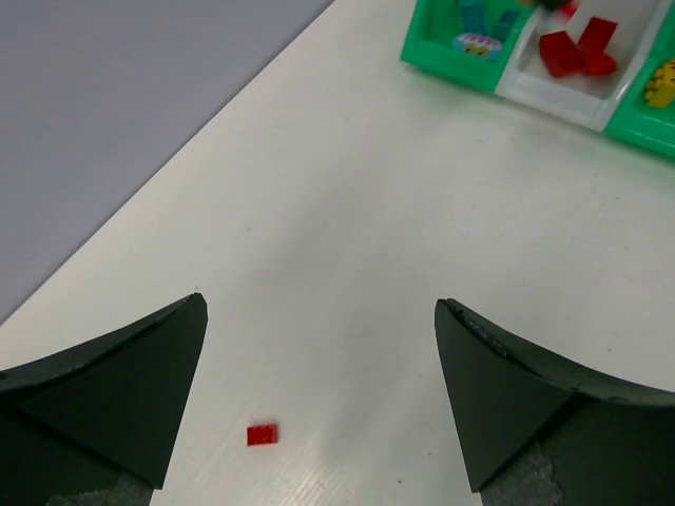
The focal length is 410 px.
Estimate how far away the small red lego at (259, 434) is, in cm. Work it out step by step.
Physical span: about 2.7 cm
Opposite edges: (247, 434), (277, 434)
Apparent span = 277 - 247 = 30 px
Distance = focal length * physical span / apparent span = 410 * 2.7 / 30 = 36.9 cm
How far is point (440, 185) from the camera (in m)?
0.45
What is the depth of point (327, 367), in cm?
37.8
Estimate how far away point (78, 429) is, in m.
0.08
